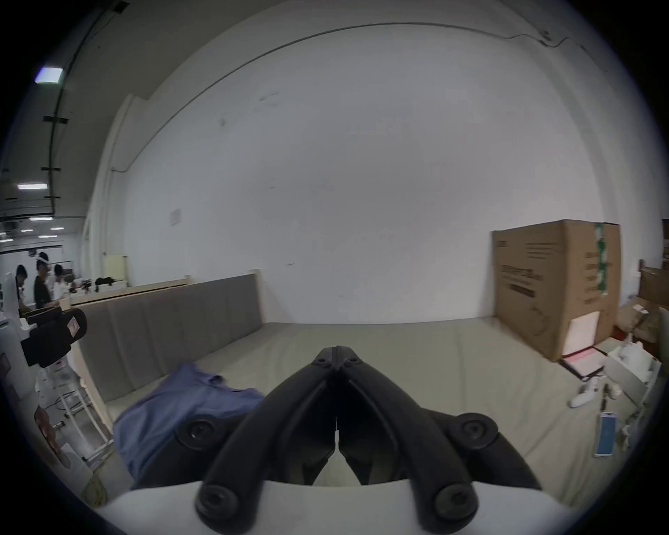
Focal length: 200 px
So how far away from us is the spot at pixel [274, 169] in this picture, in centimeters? Somewhere near 123.2 cm.
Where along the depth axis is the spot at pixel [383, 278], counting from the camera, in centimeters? Roughly 110.1 cm from the viewpoint.
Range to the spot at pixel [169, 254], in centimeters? Somewhere near 166.2 cm.
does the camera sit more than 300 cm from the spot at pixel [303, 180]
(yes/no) no
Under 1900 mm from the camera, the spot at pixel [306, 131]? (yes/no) yes
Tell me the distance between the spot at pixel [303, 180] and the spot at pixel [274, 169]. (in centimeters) ~26.2 cm
